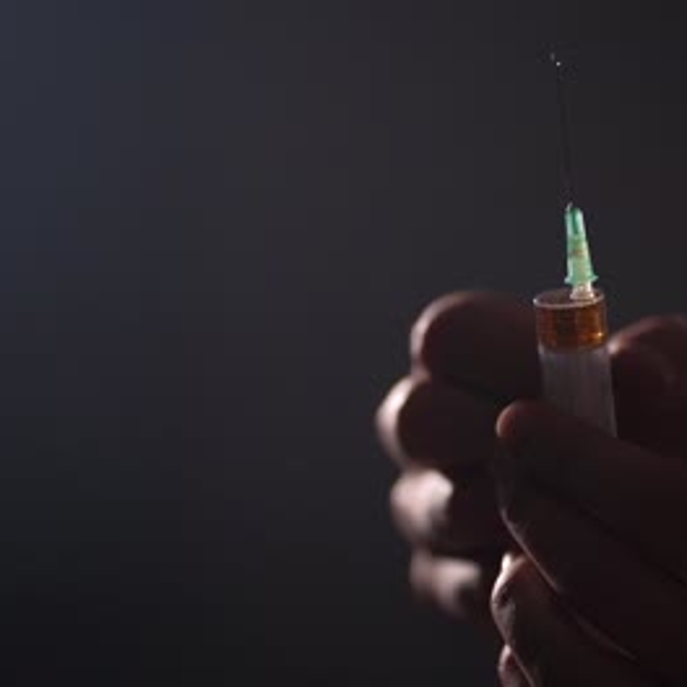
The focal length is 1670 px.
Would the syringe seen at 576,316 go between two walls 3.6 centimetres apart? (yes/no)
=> Yes
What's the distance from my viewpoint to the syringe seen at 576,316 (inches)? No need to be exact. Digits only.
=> 16
